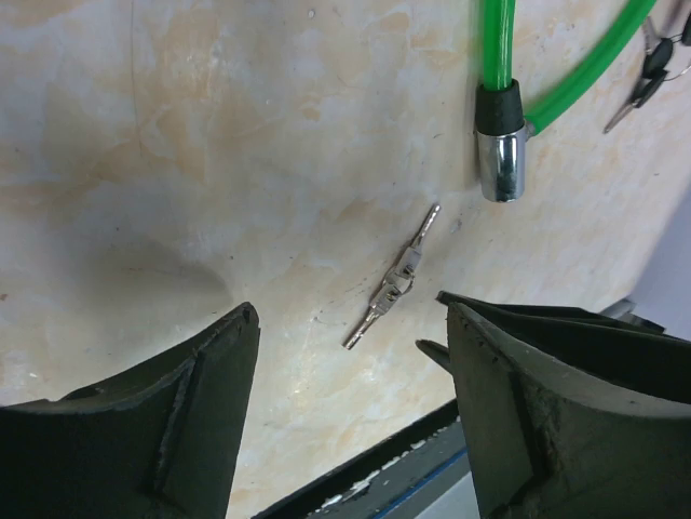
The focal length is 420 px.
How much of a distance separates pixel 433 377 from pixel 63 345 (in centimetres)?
24.5

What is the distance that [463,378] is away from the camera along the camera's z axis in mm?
125

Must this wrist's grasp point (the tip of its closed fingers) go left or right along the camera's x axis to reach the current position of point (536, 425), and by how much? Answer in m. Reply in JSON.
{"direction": "right", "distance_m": 0.032}

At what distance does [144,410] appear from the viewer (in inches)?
2.78

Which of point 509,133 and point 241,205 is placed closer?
point 241,205

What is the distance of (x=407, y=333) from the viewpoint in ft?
0.831

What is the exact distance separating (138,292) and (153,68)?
0.065 m

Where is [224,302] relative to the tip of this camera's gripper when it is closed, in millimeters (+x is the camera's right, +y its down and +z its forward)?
(-47, -4, 4)

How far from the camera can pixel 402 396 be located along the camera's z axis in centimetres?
28.8

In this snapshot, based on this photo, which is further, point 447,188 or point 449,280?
point 449,280

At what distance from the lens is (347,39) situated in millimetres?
138

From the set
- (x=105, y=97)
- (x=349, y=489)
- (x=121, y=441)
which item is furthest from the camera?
(x=349, y=489)

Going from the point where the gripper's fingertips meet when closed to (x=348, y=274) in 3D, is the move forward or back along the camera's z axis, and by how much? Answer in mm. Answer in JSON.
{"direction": "forward", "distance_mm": 43}

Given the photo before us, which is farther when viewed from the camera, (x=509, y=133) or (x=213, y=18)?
(x=509, y=133)

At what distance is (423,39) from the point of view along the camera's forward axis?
15.9cm

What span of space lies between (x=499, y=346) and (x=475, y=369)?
0.015 meters

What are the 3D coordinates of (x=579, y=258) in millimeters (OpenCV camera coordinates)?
(228, -1, 418)

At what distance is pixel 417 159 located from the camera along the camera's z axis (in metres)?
0.188

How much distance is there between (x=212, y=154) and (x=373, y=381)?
17.3 cm

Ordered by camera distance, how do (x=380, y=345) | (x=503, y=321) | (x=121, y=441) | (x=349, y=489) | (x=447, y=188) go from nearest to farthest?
(x=121, y=441) < (x=503, y=321) < (x=447, y=188) < (x=380, y=345) < (x=349, y=489)

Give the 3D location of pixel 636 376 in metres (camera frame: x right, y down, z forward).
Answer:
(0.098, 0.040, 0.143)

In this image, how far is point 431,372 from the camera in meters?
0.302

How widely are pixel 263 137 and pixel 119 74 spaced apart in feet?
0.145

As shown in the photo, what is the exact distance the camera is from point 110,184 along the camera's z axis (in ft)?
0.363

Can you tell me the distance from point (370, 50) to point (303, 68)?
0.028 m

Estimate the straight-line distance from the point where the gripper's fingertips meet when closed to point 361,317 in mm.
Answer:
65

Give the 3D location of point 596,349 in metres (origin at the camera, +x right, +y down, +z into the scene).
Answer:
(0.092, 0.033, 0.156)
